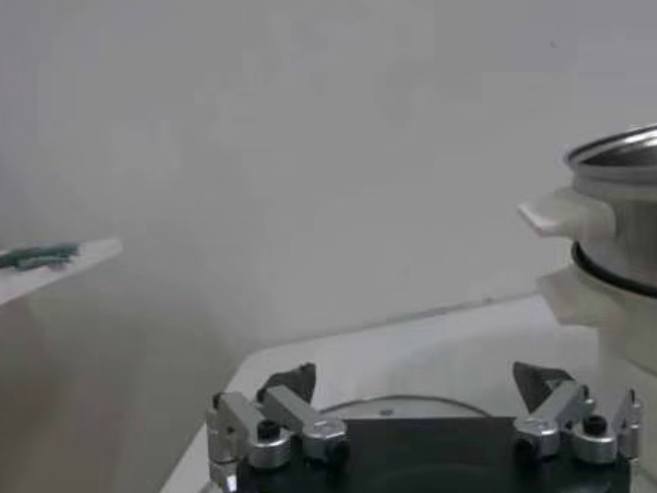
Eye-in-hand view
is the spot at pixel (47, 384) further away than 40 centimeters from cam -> yes
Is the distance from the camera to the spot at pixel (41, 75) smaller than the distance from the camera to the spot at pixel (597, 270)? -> no
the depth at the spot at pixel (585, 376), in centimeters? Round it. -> 45 centimeters
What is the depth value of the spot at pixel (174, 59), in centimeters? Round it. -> 66 centimeters
